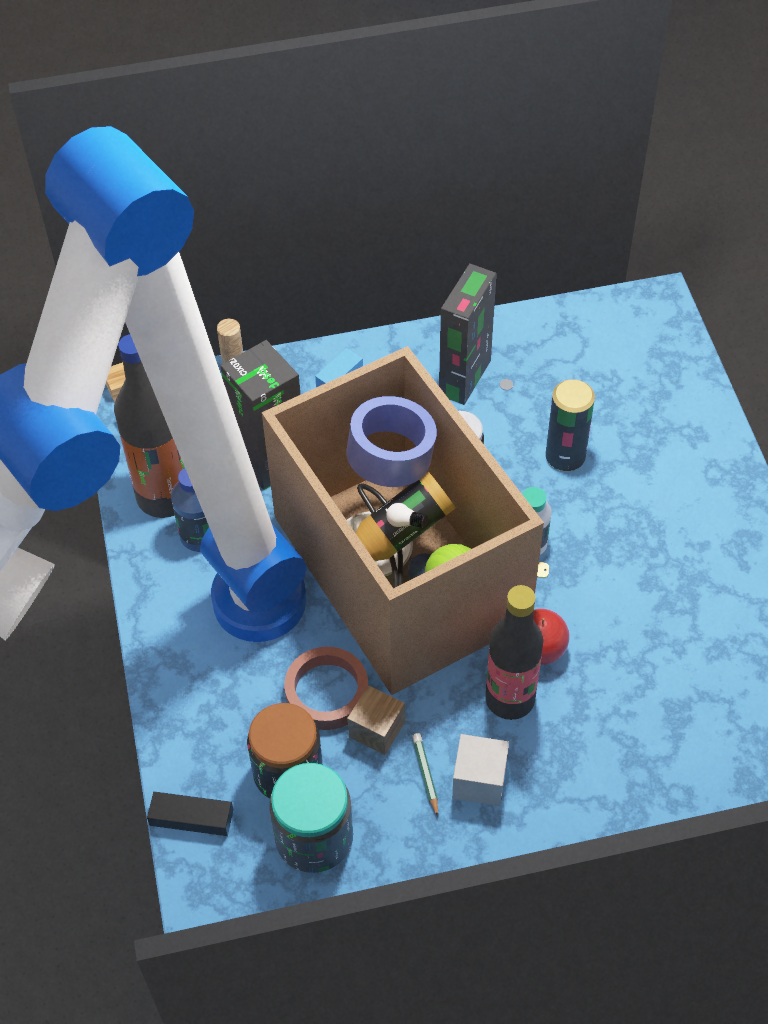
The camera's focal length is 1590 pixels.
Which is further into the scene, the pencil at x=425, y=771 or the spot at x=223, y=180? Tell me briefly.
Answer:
The spot at x=223, y=180 is the farther one.
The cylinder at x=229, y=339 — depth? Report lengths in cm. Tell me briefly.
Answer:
It's about 213 cm away.
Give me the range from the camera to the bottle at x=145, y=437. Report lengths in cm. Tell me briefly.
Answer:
The camera is 192 cm from the bottle at x=145, y=437.
